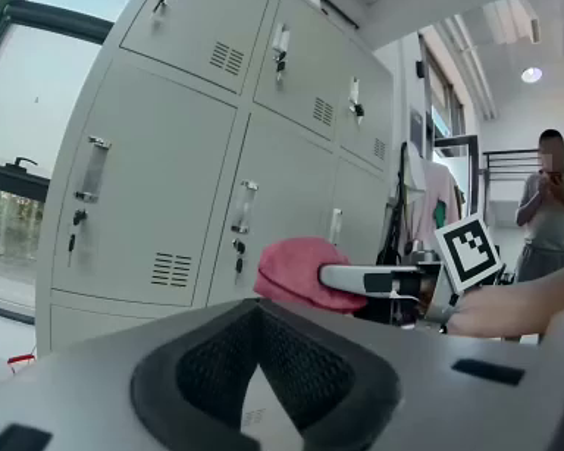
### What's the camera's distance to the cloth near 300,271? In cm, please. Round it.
I'd estimate 25 cm.

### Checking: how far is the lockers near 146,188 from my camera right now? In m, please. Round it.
About 0.34 m from the camera.

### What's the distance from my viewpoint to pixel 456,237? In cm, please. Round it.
Close to 21 cm.

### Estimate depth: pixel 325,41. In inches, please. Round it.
Approximately 21 in.

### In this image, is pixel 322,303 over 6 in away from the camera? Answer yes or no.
yes

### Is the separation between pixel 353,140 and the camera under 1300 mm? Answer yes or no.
yes

